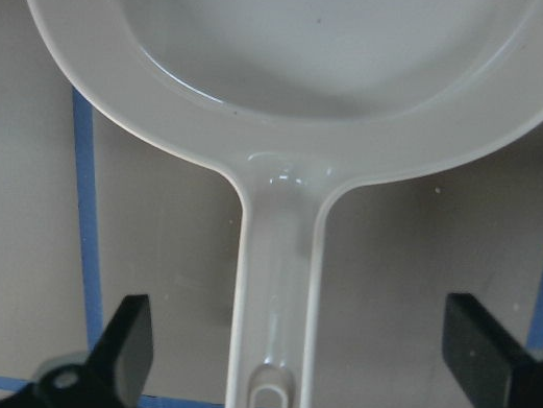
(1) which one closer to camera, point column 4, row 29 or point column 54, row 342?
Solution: point column 4, row 29
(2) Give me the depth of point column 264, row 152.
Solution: 0.208 m
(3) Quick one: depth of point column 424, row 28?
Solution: 0.215 m
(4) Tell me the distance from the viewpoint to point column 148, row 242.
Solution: 0.259 m
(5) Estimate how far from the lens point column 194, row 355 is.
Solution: 0.277 m
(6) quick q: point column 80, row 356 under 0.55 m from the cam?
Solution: yep
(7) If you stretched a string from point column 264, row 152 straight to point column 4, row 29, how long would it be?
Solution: 0.142 m
